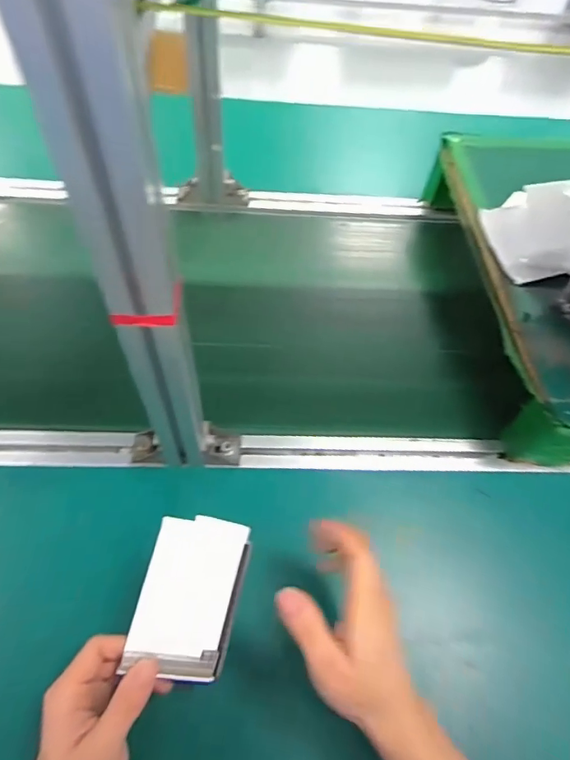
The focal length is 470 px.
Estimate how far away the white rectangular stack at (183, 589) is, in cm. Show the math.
Endpoints: (205, 515), (164, 679)
Physical size ≈ 13.5 cm
Size in pixels = √((205 − 164)² + (679 − 515)²) = 169 px
Depth = focal length × physical size ÷ size in pixels = 470 × 13.5 ÷ 169 = 37.5 cm
